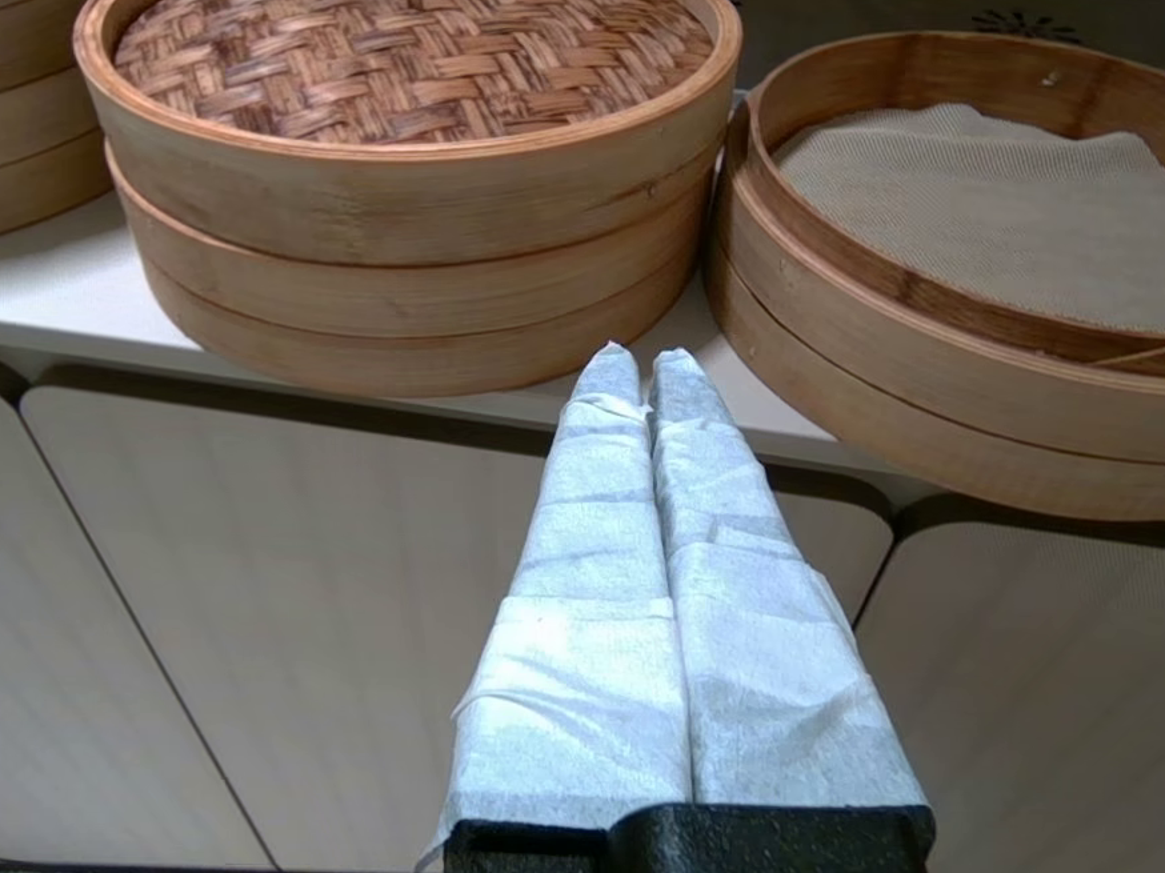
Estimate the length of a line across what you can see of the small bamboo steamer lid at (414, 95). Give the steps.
Real size ~ 23.1 cm
Endpoints: (93, 95), (729, 95)
Size in the image = 729 - 93 = 636 px
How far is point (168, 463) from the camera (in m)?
0.429
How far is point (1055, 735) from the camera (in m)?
0.455
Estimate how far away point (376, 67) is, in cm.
32.5
